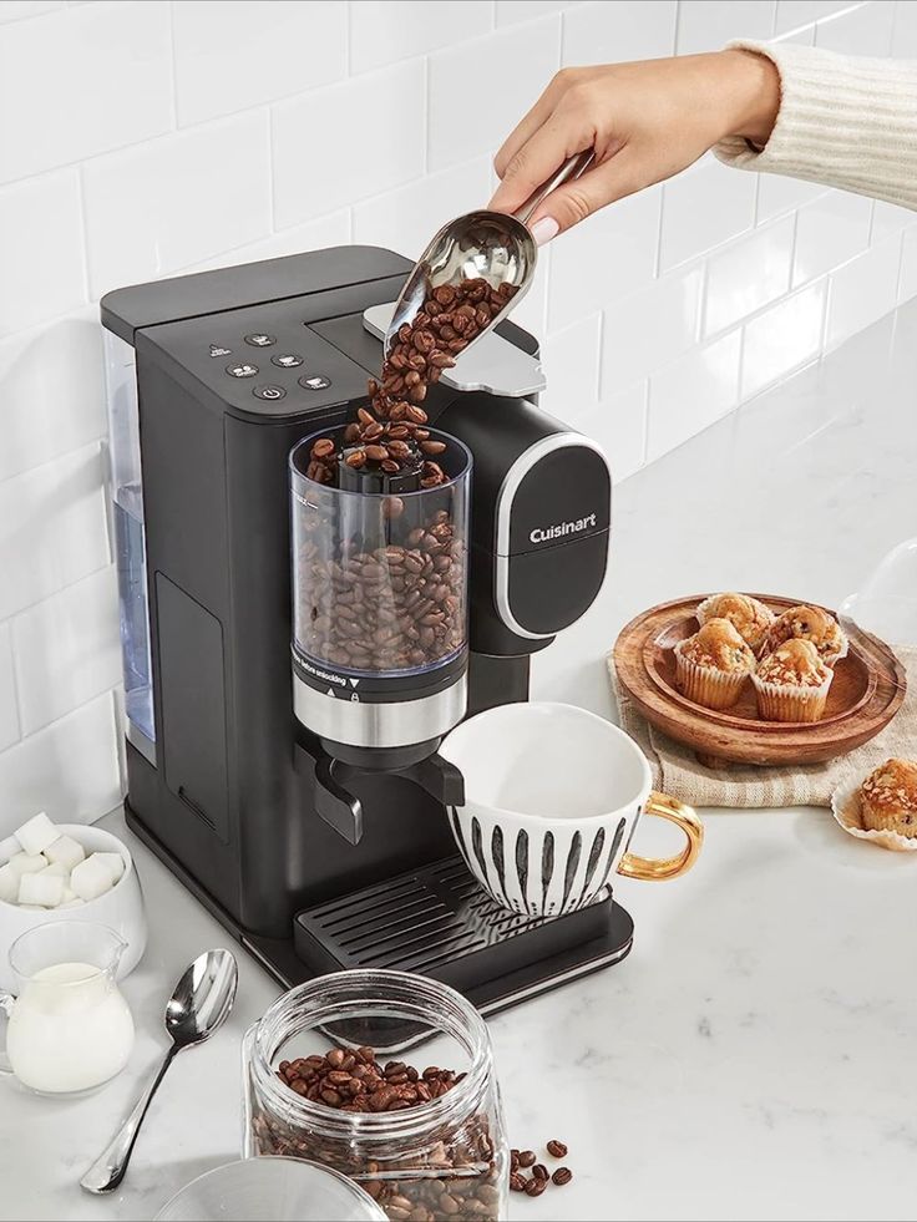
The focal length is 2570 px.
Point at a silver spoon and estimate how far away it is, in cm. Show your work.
Pixel: (185, 1030)
Edge pixels: (95, 1190), (227, 951)
Apparent span = √((227 − 95)² + (1190 − 951)²) = 273 px
Actual span ≈ 11.7 cm
Depth = focal length × actual span / apparent span = 2570 × 11.7 / 273 = 110.1 cm
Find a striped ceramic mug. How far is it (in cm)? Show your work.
Pixel: (555, 807)
Edge pixels: (440, 748), (684, 870)
Apparent span = √((684 − 440)² + (870 − 748)²) = 273 px
Actual span ≈ 12.1 cm
Depth = focal length × actual span / apparent span = 2570 × 12.1 / 273 = 113.9 cm
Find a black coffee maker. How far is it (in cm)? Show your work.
Pixel: (313, 726)
Edge pixels: (263, 265), (394, 963)
Apparent span = √((394 − 263)² + (963 − 265)²) = 710 px
Actual span ≈ 30.4 cm
Depth = focal length × actual span / apparent span = 2570 × 30.4 / 710 = 110.0 cm
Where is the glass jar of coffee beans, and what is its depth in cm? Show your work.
Pixel: (383, 1093)
Edge pixels: (266, 1013), (507, 1180)
Apparent span = √((507 − 266)² + (1180 − 1013)²) = 293 px
Actual span ≈ 11.5 cm
Depth = focal length × actual span / apparent span = 2570 × 11.5 / 293 = 100.9 cm
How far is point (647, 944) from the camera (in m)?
1.17
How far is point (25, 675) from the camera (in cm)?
120.7
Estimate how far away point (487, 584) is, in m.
1.06
